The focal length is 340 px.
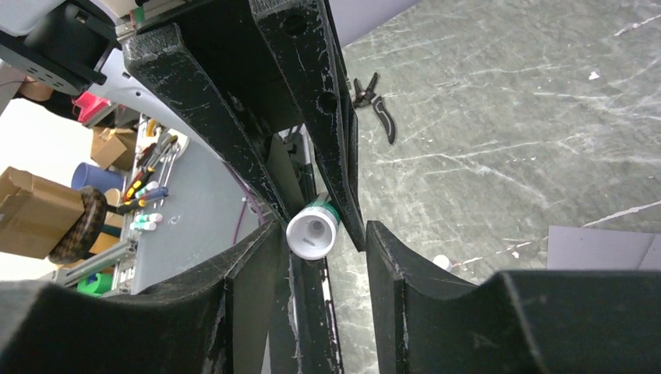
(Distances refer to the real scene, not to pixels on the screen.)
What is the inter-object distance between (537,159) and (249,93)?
1.350ft

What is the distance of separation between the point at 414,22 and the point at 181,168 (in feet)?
2.071

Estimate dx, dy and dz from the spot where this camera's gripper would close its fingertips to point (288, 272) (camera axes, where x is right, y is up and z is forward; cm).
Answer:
(-7.4, -12.4, 40.5)

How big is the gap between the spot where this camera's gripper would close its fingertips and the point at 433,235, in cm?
34.6

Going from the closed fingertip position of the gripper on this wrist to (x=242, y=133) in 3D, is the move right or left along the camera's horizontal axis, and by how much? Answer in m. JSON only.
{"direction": "left", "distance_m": 0.032}

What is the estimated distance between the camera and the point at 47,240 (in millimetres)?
1326

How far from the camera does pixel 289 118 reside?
178 mm

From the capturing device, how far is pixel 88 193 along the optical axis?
1.442 metres

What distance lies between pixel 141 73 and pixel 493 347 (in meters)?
0.122

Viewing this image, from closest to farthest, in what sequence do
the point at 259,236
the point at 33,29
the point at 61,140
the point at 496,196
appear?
1. the point at 259,236
2. the point at 33,29
3. the point at 496,196
4. the point at 61,140

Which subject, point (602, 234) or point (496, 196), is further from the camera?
point (496, 196)

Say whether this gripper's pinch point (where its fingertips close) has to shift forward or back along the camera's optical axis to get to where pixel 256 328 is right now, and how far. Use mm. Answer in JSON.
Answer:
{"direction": "back", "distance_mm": 47}

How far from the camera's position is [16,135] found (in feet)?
8.023

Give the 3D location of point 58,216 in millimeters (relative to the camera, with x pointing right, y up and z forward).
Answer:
(-1094, -121, 1313)

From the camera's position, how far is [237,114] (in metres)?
0.134

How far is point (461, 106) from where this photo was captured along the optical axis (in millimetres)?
520

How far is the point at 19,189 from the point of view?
1.199 metres

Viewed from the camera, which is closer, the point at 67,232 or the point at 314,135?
the point at 314,135

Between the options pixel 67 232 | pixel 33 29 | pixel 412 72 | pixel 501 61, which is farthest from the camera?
pixel 67 232

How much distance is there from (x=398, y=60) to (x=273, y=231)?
57.0cm

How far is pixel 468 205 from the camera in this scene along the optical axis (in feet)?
1.490

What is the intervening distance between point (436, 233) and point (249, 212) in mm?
363

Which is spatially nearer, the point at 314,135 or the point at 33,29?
the point at 314,135

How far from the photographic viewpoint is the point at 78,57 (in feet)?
1.182

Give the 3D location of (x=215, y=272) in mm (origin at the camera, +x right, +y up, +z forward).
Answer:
(-31, -22, 87)

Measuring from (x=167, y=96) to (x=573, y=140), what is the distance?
18.42 inches

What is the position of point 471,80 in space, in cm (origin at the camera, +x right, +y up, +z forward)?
(21.2, 16.4, 52.8)
